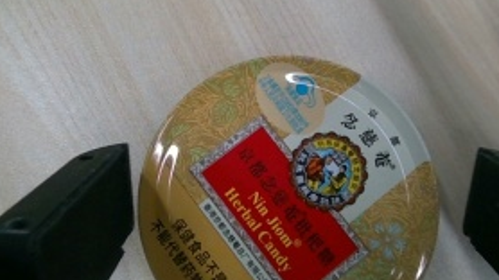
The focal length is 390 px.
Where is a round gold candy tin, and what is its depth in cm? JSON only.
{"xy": [288, 187], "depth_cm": 9.1}
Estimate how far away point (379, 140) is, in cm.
9.3
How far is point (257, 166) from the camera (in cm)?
9.1
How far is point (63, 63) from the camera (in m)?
0.117
